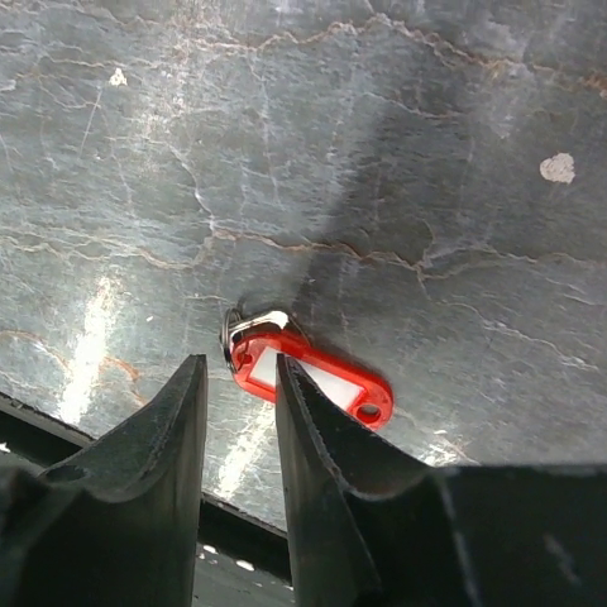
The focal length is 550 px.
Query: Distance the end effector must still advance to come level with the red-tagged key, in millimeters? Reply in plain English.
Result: 7 mm from the fingertips.
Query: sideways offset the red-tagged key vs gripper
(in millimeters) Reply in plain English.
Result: Close to 5 mm to the right.
